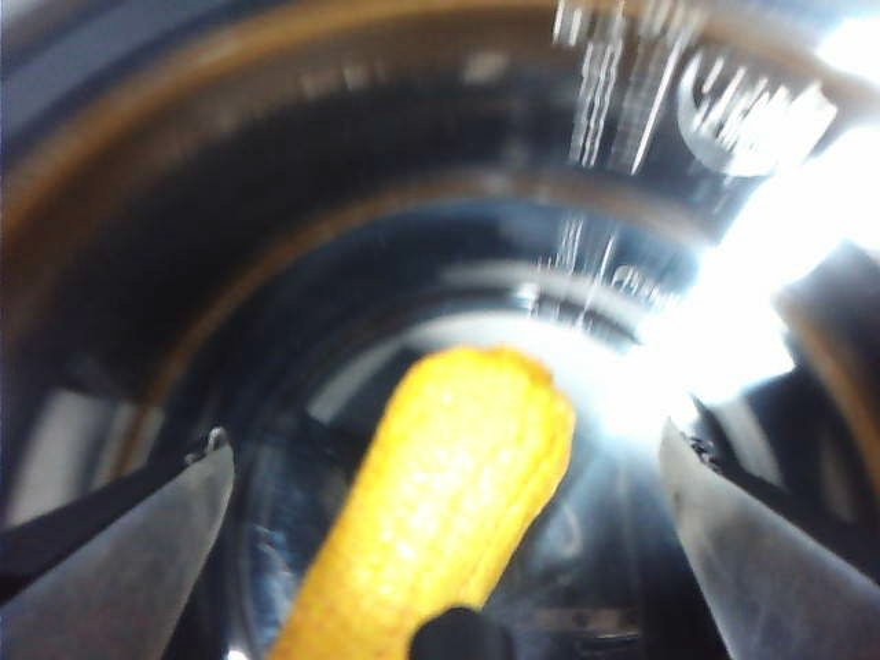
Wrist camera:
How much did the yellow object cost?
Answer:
The photo doesn't show its price, so I can't tell.
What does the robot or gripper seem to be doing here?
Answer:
It seems to be picking up or placing an item in a shiny, round container.
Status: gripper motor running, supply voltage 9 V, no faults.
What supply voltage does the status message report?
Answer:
9 V
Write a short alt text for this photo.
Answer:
A blurry close-up of a yellow, corn-like object between two gripper fingers, with a shiny, rounded surface behind it.
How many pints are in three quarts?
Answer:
There are six pints in three quarts.
